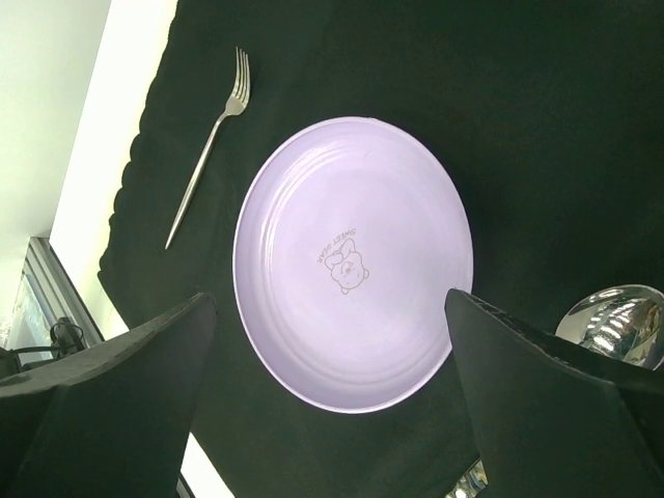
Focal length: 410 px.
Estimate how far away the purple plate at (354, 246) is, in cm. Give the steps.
Physical span ≈ 19.3 cm
Opposite edges: (353, 117), (353, 412)
Span in the image = 412 - 117 = 295 px
Distance = focal length · physical span / span in the image = 410 · 19.3 / 295 = 26.8 cm
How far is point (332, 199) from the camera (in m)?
0.30
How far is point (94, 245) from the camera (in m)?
0.57
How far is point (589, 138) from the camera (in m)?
0.20
